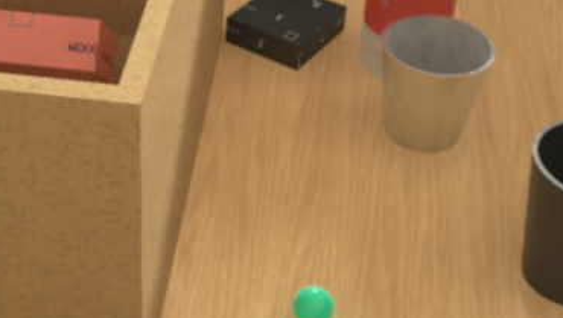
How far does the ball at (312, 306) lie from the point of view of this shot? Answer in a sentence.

I'd estimate 672 millimeters.

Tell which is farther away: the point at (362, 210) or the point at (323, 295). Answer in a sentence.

The more distant is the point at (362, 210).

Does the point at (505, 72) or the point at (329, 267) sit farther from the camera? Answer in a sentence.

The point at (505, 72) sits farther back.

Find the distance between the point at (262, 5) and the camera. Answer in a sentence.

The point at (262, 5) sits about 943 millimeters away.

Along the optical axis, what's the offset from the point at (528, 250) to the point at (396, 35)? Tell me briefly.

Approximately 117 millimeters.

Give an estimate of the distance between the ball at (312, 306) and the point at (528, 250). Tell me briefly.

Around 156 millimeters.

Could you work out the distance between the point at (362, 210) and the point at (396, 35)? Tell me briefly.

Approximately 150 millimeters.

